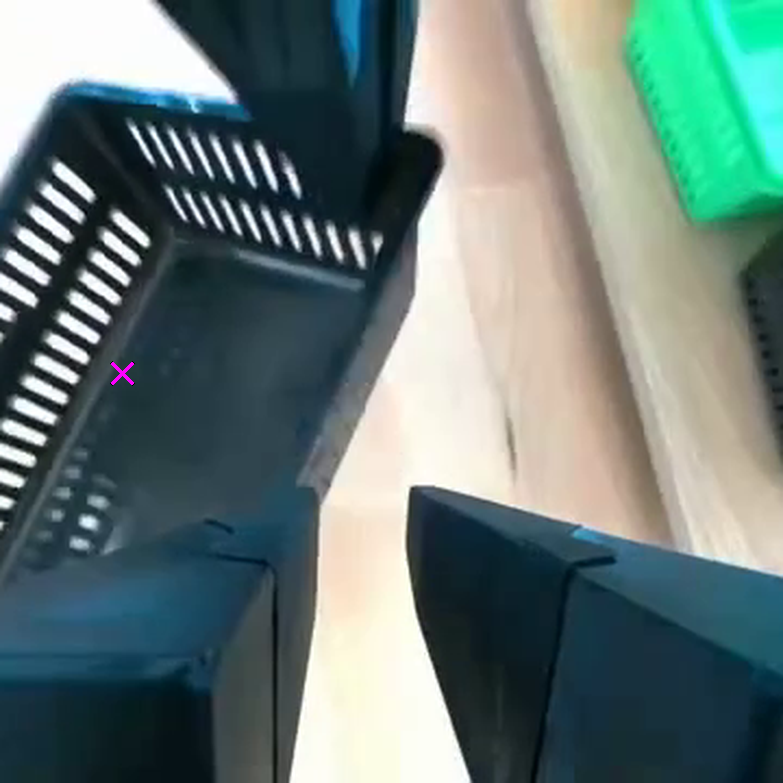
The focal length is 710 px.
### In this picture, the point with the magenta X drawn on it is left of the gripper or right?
left

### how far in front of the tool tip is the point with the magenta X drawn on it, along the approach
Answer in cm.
11.8 centimeters

